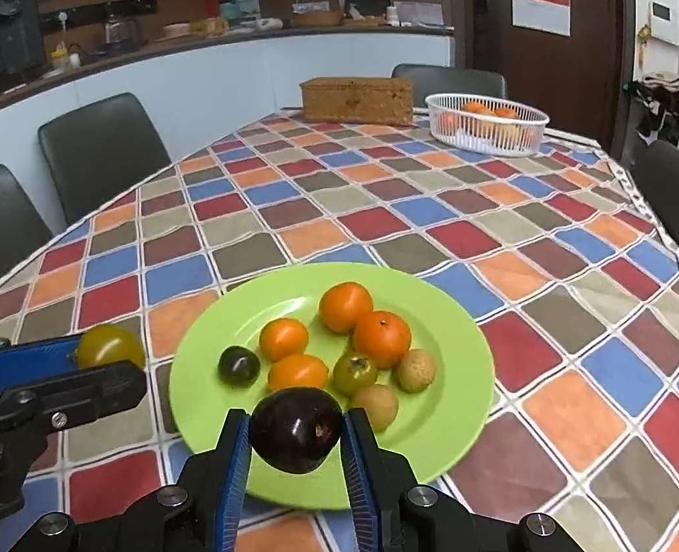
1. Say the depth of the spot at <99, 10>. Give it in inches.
Estimated at 47.7 inches.
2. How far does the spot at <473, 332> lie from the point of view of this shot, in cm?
About 28.1 centimetres.
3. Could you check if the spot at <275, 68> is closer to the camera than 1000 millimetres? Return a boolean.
false
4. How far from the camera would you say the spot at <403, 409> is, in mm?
That's 246 millimetres.
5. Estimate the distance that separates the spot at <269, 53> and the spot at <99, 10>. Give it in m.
Roughly 0.882 metres.
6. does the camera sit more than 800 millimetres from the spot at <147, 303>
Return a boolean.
false
